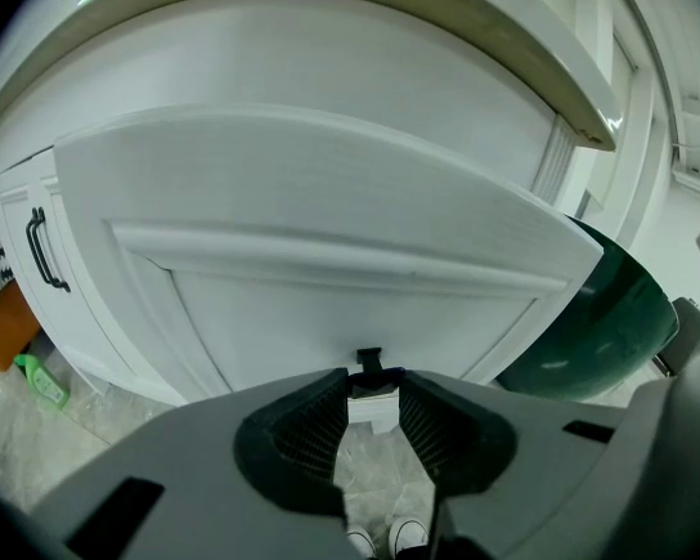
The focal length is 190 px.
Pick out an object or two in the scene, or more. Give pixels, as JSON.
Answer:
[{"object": "white drawer", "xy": [344, 225]}]

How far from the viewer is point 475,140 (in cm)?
11.0

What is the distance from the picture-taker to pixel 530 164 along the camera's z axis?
0.115 m

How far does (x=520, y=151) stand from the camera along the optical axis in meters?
0.109

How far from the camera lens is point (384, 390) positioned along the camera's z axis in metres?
0.099

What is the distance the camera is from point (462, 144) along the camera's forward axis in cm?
11.3

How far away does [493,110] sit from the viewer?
9.3 cm
